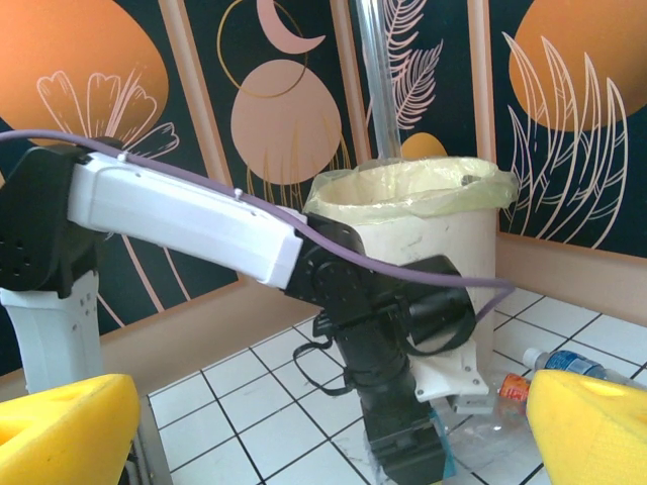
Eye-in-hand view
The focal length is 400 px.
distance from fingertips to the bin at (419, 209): 15.5 inches
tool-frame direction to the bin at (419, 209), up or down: down
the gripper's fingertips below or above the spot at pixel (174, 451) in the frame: above
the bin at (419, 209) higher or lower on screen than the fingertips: higher
